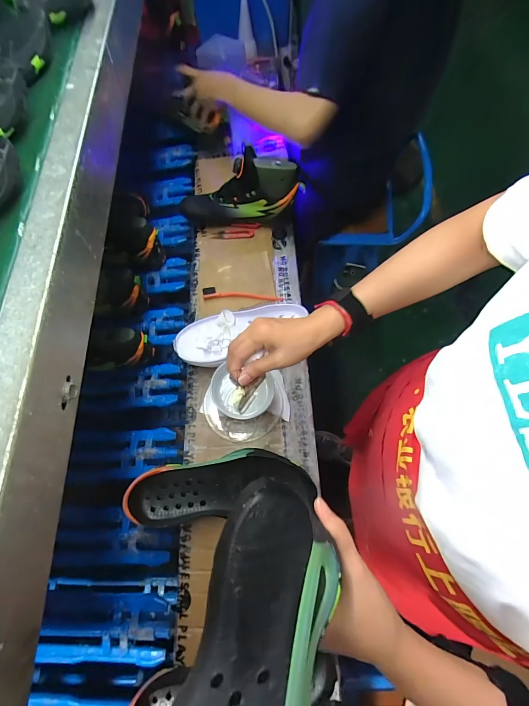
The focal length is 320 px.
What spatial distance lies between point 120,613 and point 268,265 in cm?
70.8

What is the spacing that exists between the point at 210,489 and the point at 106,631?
29.6 cm

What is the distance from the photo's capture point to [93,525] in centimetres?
56.3

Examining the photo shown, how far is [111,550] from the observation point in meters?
0.547

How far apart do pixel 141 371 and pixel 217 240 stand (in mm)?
348

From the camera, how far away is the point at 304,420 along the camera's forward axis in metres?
0.599

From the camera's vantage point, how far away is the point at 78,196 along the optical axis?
0.331 m

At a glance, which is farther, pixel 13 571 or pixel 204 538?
pixel 204 538

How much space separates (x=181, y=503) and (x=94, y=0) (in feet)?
2.508

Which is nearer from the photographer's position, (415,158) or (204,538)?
(204,538)

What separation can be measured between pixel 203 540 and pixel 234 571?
0.272 metres

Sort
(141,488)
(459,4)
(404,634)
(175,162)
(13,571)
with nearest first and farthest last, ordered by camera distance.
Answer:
(13,571) < (404,634) < (141,488) < (459,4) < (175,162)

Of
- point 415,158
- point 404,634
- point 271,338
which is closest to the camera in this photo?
point 404,634

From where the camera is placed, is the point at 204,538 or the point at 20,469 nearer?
the point at 20,469

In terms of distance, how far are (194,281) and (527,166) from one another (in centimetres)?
120.5

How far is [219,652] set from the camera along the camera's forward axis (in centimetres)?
20.4

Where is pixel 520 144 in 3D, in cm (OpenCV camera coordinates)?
(80.4, -66.3, 113.4)

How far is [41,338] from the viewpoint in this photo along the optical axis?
25.7 cm

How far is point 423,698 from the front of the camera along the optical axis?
24.2 centimetres

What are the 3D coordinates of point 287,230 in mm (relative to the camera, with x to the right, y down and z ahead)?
(43, -282, 762)

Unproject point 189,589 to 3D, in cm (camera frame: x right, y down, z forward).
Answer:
(-12.3, 37.2, 49.1)

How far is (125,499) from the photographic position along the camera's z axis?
0.444 meters

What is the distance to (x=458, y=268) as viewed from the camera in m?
0.397
